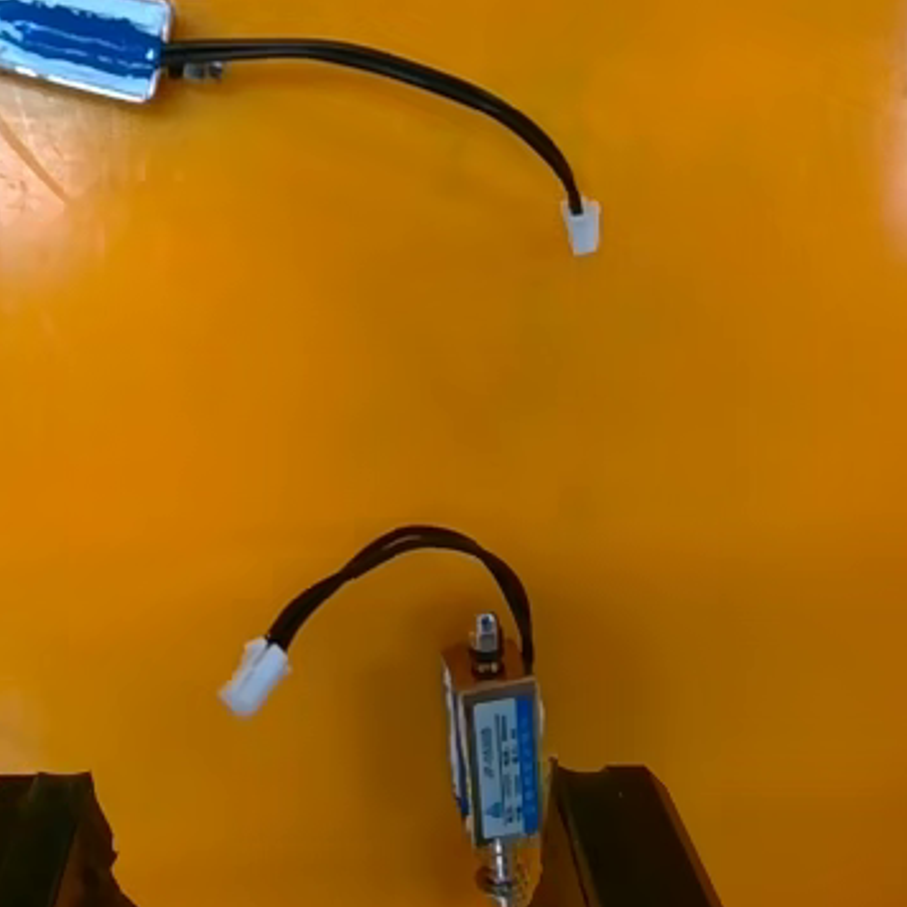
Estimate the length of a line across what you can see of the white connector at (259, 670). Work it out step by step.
True span ≈ 1.4 cm
Opposite edges: (234, 712), (275, 645)
Span in pixels = sqrt((275 - 234)^2 + (712 - 645)^2) = 79 px
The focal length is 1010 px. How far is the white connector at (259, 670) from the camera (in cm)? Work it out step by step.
Distance from the camera = focal length * true span / span in pixels = 1010 * 1.4 / 79 = 17.9 cm
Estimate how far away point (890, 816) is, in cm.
19.3
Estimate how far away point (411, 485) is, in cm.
17.2
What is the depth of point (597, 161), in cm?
16.8
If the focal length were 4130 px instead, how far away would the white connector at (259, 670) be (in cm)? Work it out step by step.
Distance from the camera = focal length * true span / span in pixels = 4130 * 1.4 / 79 = 73.2 cm
